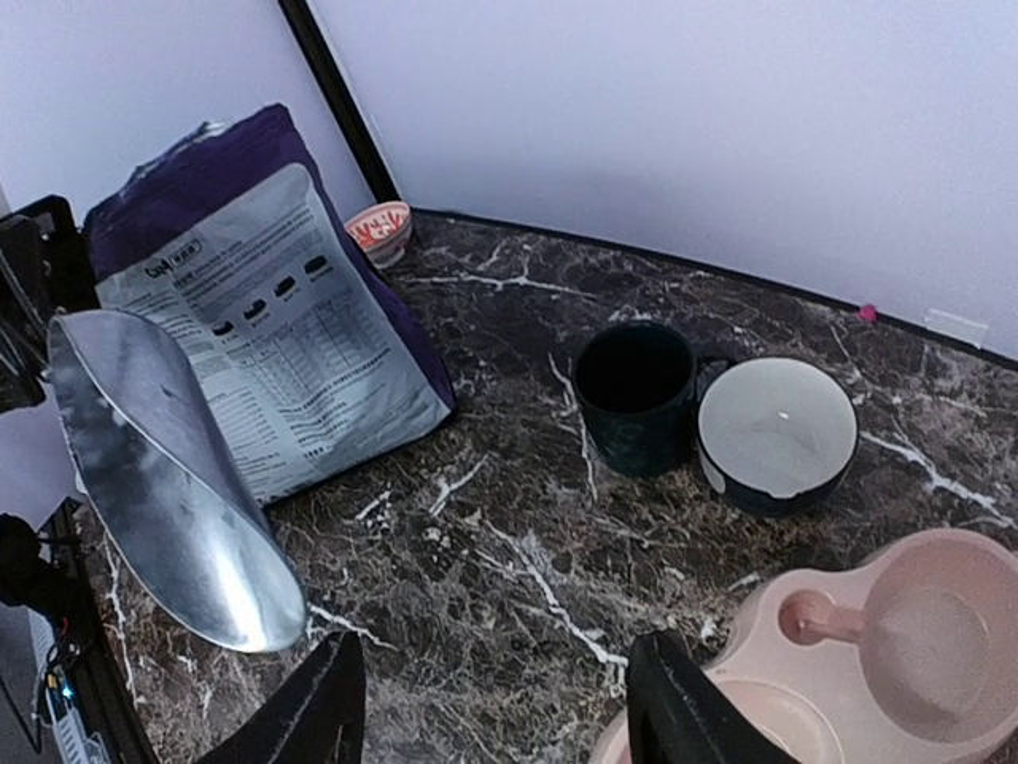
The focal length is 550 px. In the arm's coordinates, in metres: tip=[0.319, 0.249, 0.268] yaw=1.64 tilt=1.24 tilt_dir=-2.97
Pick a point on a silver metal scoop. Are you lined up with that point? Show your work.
Silver metal scoop: at (175, 505)
Spot straight below the gripper: (620, 761)
Gap right in the picture ~ -0.078 m
Gap up in the picture ~ 0.033 m
Picture right, in the arm's axes = (cos(yaw), sin(yaw)) = (cos(1.64), sin(1.64)) = (-0.069, 0.998)
Picture up, in the arm's axes = (-sin(yaw), cos(yaw)) = (-0.998, -0.069)
Move = gap right * picture right + gap up * picture up = -0.078 * (-0.069, 0.998) + 0.033 * (-0.998, -0.069) = (-0.028, -0.080) m
Goal = tip + move = (0.319, 0.249) + (-0.028, -0.080) = (0.291, 0.169) m
Distance to move = sqrt((-0.028)**2 + (-0.080)**2) = 0.085 m
Lined up (within 0.02 m)? 0.085 >= 0.02, so no
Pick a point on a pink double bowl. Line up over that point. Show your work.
Pink double bowl: at (882, 661)
Spot straight below the gripper: (620, 761)
Gap right in the picture ~ 0.169 m
Gap up in the picture ~ 0.023 m
Picture right, in the arm's axes = (cos(yaw), sin(yaw)) = (cos(1.64), sin(1.64)) = (-0.069, 0.998)
Picture up, in the arm's axes = (-sin(yaw), cos(yaw)) = (-0.998, -0.069)
Move = gap right * picture right + gap up * picture up = 0.169 * (-0.069, 0.998) + 0.023 * (-0.998, -0.069) = (-0.035, 0.167) m
Goal = tip + move = (0.319, 0.249) + (-0.035, 0.167) = (0.284, 0.416) m
Distance to move = sqrt((-0.035)**2 + 0.167**2) = 0.171 m
Lined up before the move (within 0.02 m)? 0.171 >= 0.02, so no
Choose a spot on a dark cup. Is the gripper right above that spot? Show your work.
Dark cup: at (638, 370)
Spot straight below the gripper: (620, 761)
Gap right in the picture ~ 0.054 m
Gap up in the picture ~ 0.271 m
Picture right, in the arm's axes = (cos(yaw), sin(yaw)) = (cos(1.64), sin(1.64)) = (-0.069, 0.998)
Picture up, in the arm's axes = (-sin(yaw), cos(yaw)) = (-0.998, -0.069)
Move = gap right * picture right + gap up * picture up = 0.054 * (-0.069, 0.998) + 0.271 * (-0.998, -0.069) = (-0.274, 0.035) m
Goal = tip + move = (0.319, 0.249) + (-0.274, 0.035) = (0.045, 0.284) m
Distance to move = sqrt((-0.274)**2 + 0.035**2) = 0.276 m
Lined up (within 0.02 m)? 0.276 >= 0.02, so no
